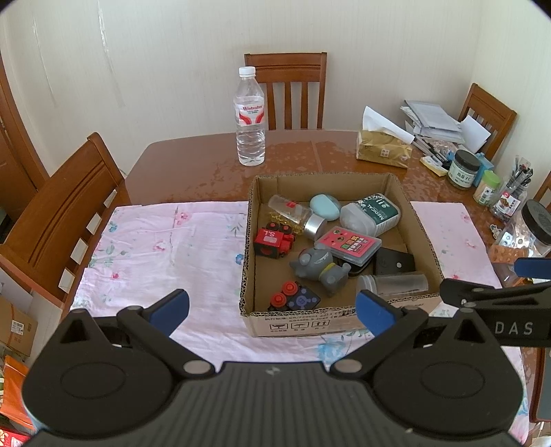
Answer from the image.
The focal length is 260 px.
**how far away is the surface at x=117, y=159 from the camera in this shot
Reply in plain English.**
From where the picture was taken, the surface at x=117, y=159 is about 1.402 m away.

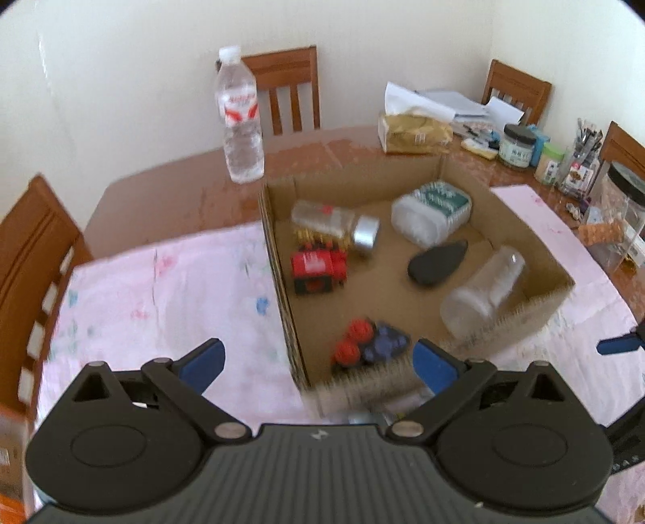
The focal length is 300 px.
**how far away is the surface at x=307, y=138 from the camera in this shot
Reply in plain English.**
From where the picture was taken, the surface at x=307, y=138 is about 0.573 m away.

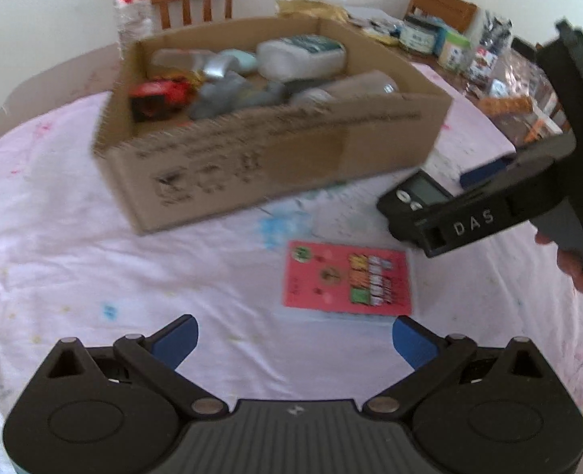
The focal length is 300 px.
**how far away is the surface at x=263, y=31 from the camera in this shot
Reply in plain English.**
From where the picture was taken, the surface at x=263, y=31 is about 0.314 m away.

